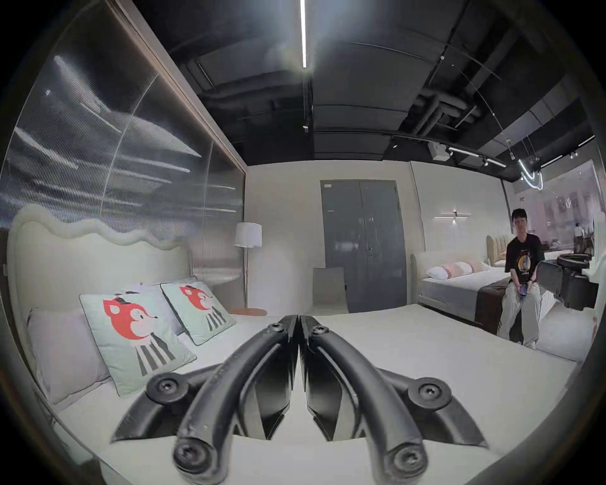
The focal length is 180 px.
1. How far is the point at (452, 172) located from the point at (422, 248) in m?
about 2.04 metres
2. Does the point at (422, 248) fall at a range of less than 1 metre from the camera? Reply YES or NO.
NO
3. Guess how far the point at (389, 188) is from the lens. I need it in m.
about 2.97 metres
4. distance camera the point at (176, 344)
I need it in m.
about 0.54 metres
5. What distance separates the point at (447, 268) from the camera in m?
about 2.23 metres
